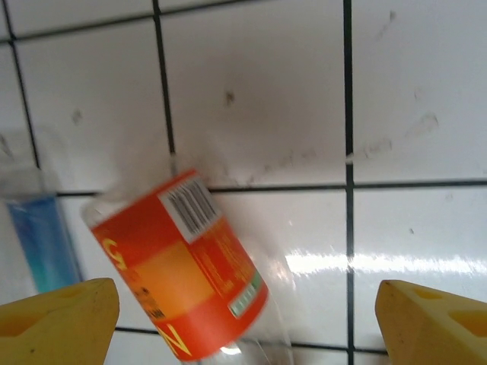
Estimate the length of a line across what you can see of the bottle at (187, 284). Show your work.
Physical size ≈ 5.2 cm
Endpoints: (145, 310), (244, 250)
Size in the image = sqrt((244 - 145)^2 + (310 - 250)^2) = 116 px
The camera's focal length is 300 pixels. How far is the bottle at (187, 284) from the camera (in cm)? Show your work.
Distance from the camera = focal length * physical size / size in the image = 300 * 5.2 / 116 = 13.4 cm
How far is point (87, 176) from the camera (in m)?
0.195
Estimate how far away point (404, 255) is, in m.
0.162
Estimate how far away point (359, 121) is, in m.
0.153
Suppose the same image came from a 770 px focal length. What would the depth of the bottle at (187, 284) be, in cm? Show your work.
Distance from the camera = focal length * physical size / size in the image = 770 * 5.2 / 116 = 34.5 cm
